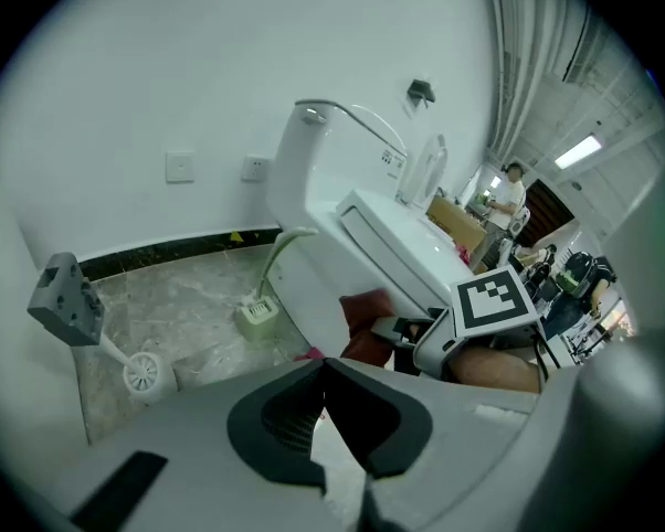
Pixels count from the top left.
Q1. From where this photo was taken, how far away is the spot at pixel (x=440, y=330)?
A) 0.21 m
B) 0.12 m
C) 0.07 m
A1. B)

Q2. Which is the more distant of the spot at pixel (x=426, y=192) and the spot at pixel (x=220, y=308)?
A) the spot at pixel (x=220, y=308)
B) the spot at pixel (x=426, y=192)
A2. B)

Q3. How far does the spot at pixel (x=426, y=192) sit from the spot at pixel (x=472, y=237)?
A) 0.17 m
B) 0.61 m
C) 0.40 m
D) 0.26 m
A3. B)

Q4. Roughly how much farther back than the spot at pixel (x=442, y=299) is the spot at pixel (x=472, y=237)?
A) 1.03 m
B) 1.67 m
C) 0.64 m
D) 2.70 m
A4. A)

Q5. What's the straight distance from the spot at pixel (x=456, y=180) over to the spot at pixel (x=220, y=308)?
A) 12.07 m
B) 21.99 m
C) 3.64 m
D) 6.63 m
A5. C)

